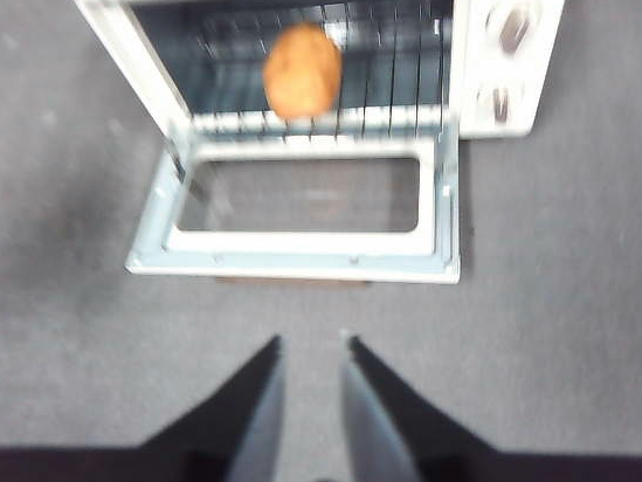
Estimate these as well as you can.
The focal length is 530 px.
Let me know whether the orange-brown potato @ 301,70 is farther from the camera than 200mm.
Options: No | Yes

Yes

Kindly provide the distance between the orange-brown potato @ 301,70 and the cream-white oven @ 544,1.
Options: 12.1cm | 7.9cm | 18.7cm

18.7cm

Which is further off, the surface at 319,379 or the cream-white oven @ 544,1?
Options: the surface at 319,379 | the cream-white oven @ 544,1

the surface at 319,379

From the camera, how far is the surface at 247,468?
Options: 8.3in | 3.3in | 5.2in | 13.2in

3.3in

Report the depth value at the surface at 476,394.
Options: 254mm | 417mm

417mm

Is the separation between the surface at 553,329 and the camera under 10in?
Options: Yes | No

No

